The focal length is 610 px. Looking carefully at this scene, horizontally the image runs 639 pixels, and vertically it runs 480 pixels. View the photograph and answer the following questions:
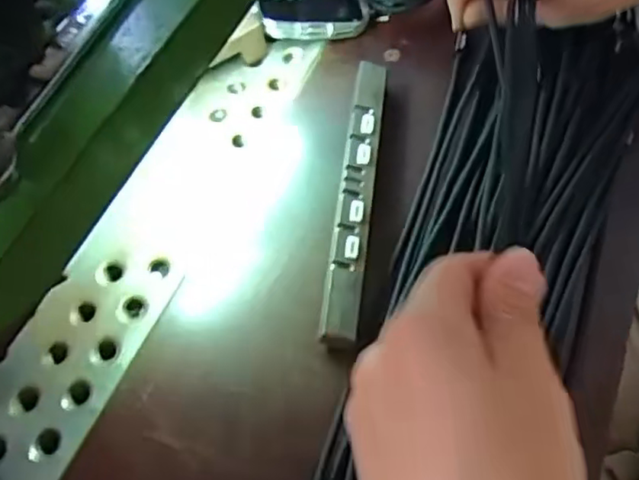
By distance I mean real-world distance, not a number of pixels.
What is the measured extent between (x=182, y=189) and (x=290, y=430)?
15.7 centimetres

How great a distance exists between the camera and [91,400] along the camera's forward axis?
1.044 feet

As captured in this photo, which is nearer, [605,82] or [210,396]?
[210,396]

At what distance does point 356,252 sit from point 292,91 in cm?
14.2

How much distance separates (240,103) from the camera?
1.307 feet

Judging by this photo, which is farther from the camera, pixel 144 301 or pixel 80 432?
pixel 144 301

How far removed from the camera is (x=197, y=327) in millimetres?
330

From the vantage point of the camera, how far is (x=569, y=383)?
0.31 metres

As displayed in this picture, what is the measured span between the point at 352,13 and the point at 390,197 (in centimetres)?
15.5

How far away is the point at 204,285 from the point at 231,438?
0.271 feet

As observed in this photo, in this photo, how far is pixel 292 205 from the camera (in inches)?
14.10

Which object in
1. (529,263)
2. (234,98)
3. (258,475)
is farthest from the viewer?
(234,98)

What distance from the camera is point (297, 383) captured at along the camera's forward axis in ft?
1.02

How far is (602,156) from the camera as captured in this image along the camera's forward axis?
1.127ft

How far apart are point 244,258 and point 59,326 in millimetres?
102

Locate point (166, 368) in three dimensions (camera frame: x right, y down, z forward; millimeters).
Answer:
(-78, 66, 322)

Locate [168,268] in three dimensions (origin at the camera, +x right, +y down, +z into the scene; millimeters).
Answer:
(-84, 16, 348)

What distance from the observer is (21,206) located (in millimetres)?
215

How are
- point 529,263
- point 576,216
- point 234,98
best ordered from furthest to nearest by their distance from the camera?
point 234,98 → point 576,216 → point 529,263

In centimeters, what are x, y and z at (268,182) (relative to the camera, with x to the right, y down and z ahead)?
(-3.0, -3.5, 37.1)

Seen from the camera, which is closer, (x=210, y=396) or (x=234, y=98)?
(x=210, y=396)

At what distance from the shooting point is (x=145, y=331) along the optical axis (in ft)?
1.09

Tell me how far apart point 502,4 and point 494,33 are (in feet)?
0.07
